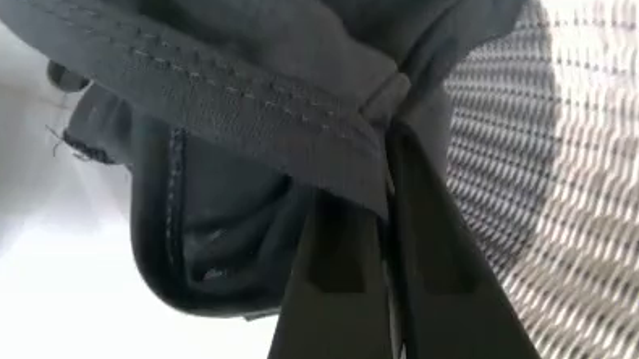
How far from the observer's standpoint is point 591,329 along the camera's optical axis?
40.4 centimetres

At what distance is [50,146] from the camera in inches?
21.10

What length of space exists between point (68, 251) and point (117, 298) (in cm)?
8.2

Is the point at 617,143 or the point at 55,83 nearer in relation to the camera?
the point at 617,143

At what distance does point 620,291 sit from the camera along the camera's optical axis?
398 millimetres

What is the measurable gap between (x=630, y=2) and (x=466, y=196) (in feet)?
0.797

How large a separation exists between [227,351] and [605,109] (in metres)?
0.541

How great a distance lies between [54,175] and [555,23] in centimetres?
49.8

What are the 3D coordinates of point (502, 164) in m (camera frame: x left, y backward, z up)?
(-0.178, -0.506, 0.016)

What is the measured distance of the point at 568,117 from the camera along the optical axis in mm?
440

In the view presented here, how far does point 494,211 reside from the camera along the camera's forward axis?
1.665ft

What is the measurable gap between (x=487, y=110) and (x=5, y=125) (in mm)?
476

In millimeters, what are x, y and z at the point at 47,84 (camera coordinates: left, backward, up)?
(272, -518, 95)

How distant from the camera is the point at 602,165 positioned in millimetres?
421

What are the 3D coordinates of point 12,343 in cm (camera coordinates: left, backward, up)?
(33.0, -57.4, -17.6)

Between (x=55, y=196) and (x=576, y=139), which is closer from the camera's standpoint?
(x=576, y=139)

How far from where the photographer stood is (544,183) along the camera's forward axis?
470 mm

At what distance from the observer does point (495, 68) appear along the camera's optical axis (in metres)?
0.481

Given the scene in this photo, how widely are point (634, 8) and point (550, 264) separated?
21.6 centimetres

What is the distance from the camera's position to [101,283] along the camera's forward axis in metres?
0.601

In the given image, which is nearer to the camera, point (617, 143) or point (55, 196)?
point (617, 143)
